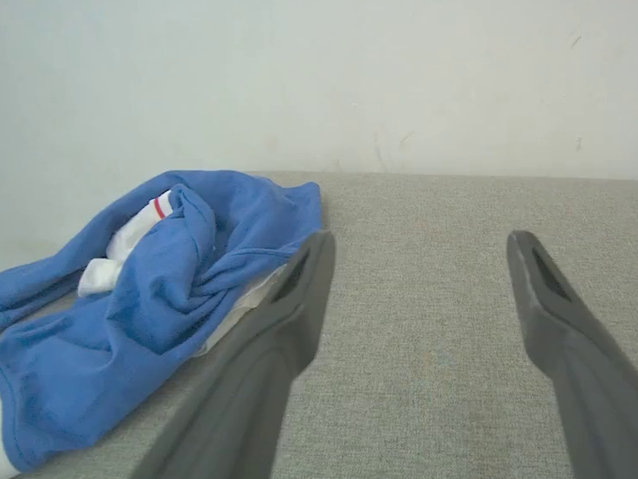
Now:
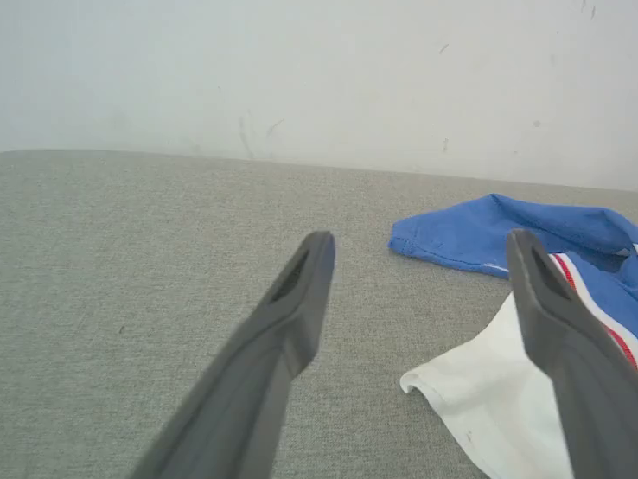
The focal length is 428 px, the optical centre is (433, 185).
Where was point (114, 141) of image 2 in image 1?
[269, 159]
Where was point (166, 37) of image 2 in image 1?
[307, 63]
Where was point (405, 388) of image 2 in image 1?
hidden
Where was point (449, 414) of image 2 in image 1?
hidden
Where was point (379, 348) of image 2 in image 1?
[531, 379]
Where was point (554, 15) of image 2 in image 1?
out of view
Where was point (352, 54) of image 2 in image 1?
[477, 59]
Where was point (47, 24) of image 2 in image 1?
[211, 62]
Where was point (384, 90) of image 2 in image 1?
[511, 92]
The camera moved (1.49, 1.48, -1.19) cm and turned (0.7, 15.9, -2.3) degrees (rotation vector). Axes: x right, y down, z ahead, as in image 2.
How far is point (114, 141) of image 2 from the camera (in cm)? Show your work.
In image 1: (269, 159)
Lens distortion: small
Corrected for the turn = (269, 159) rotated by (-0.7, -15.9, 2.3) degrees = (114, 150)
Disparity in y = 150 − 141 = 9 px, too small to triangulate
Estimated depth ≈ 53.3 cm
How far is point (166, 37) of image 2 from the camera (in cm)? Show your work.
In image 1: (307, 63)
Lens distortion: small
Corrected for the turn = (307, 63) rotated by (-0.7, -15.9, 2.3) degrees = (169, 45)
Disparity in y = 45 − 37 = 8 px, too small to triangulate
Estimated depth ≈ 47.6 cm
